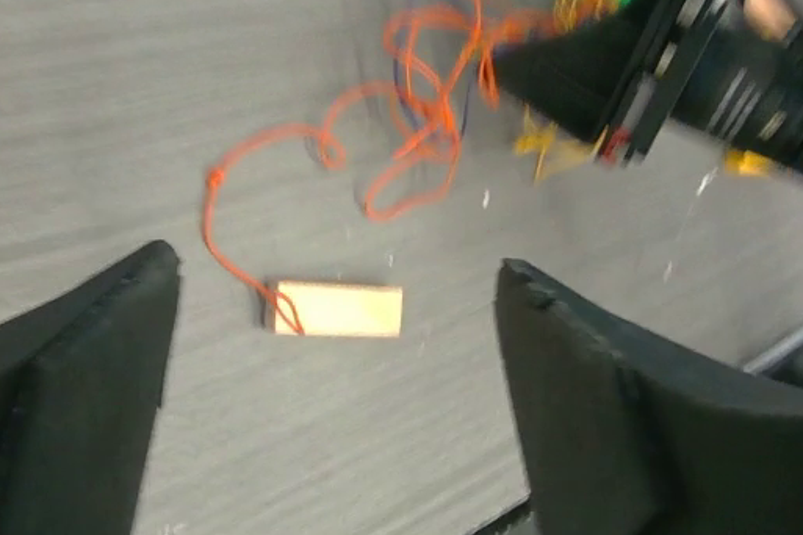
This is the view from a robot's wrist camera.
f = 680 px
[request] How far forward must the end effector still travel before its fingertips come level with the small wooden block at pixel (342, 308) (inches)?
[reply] 3.8
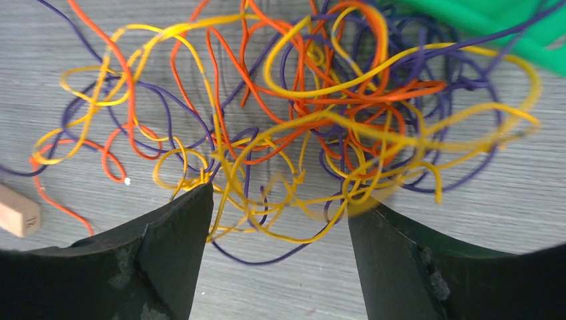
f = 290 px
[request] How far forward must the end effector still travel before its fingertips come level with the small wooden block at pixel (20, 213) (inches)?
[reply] 0.9
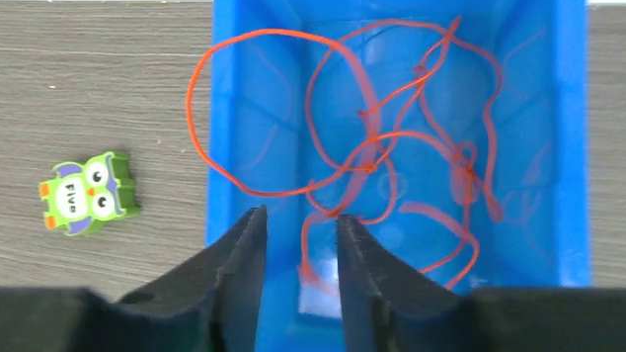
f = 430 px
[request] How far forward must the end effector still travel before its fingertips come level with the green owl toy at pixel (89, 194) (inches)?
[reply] 4.0
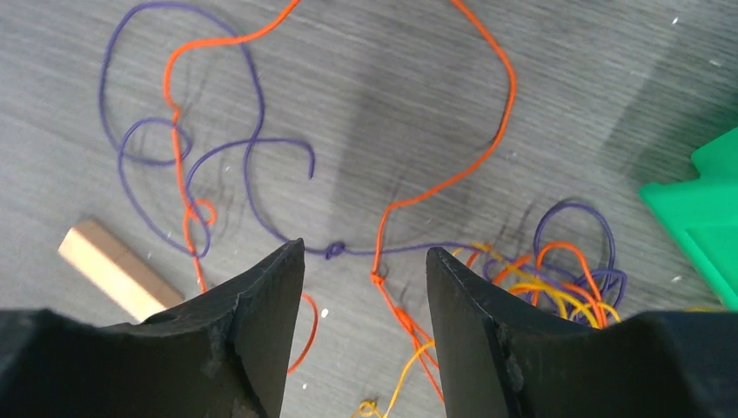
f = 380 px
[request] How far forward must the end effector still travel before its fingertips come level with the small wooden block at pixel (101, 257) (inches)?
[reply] 1.4
